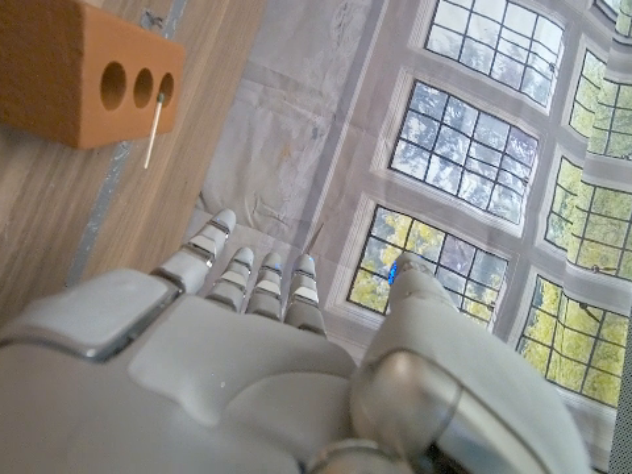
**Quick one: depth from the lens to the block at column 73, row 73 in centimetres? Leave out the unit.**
11.1

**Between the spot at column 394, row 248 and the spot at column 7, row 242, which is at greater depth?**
spot at column 394, row 248

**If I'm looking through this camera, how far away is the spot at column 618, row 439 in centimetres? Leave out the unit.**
63.0

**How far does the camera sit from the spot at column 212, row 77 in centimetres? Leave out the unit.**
37.6

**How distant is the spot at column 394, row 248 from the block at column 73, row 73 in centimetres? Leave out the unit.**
48.1

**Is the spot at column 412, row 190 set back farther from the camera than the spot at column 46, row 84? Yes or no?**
Yes.

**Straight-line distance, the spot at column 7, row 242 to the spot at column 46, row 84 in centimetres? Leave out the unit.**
8.5

